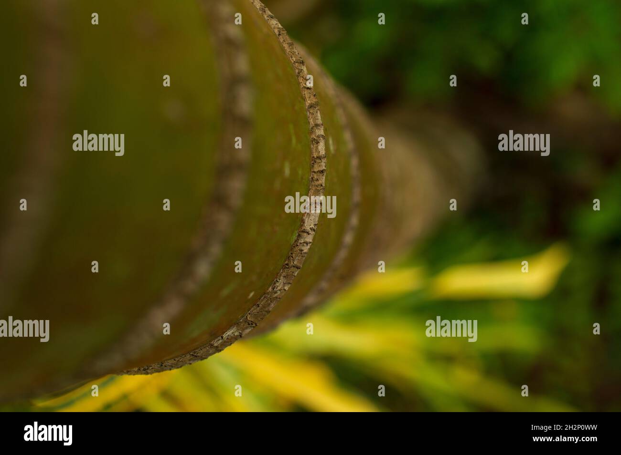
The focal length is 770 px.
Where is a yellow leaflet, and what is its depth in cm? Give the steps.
Location: (503, 277)
Edge pixels: (430, 289), (564, 267)
Apparent span = sqrt((564 - 430)**2 + (289 - 267)**2) = 136 px
Real span ~ 15.0 cm
Distance = focal length * real span / apparent span = 770 * 15.0 / 136 = 84.9 cm
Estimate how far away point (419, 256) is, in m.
1.032
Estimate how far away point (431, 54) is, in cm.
81.1
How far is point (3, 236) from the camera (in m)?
0.350
